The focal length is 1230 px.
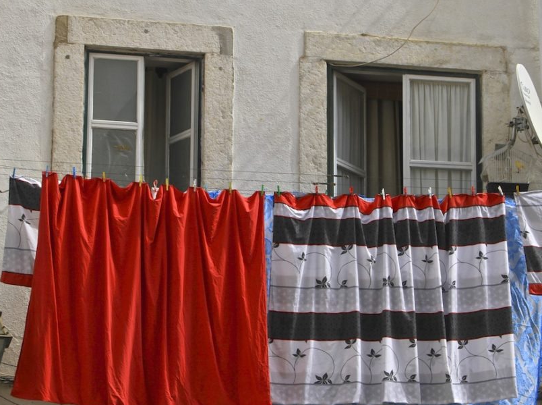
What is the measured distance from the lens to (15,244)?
870 centimetres

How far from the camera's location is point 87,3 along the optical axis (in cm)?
979

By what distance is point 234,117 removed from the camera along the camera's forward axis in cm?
982

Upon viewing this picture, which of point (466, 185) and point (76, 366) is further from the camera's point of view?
point (466, 185)

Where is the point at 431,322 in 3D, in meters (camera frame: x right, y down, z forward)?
(1.19, 0.89, 9.17)

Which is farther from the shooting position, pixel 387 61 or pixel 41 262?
pixel 387 61

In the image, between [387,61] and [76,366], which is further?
[387,61]

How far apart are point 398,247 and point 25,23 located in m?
3.36

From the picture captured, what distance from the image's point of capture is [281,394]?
8902 millimetres

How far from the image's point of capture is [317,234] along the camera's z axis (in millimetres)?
9233

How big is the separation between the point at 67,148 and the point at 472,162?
3349mm

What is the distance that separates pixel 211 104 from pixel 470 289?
2.48 meters

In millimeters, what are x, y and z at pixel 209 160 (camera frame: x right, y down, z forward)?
(-483, -330, 9676)

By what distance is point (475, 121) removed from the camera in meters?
10.4

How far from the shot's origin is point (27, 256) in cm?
871

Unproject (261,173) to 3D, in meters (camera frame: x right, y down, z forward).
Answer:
(-0.08, -0.23, 9.79)

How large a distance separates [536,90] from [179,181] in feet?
10.1

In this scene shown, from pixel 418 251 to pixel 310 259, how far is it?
2.73 feet

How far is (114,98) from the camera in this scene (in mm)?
9751

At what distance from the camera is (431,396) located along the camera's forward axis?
9.04 meters

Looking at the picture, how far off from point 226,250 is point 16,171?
174 centimetres
